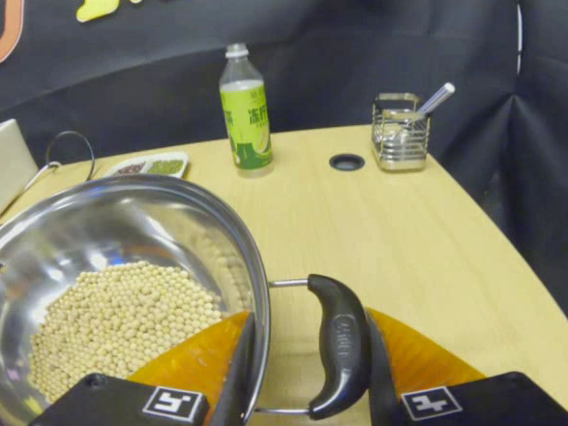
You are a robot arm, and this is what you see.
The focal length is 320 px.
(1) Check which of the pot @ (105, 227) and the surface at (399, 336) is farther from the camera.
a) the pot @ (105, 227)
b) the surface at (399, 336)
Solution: a) the pot @ (105, 227)
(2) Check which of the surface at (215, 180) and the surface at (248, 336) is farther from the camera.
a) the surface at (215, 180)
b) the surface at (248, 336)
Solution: a) the surface at (215, 180)
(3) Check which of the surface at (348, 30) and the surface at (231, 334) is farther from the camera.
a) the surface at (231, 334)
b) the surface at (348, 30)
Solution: b) the surface at (348, 30)
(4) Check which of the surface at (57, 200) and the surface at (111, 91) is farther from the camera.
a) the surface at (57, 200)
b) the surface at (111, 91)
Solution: b) the surface at (111, 91)
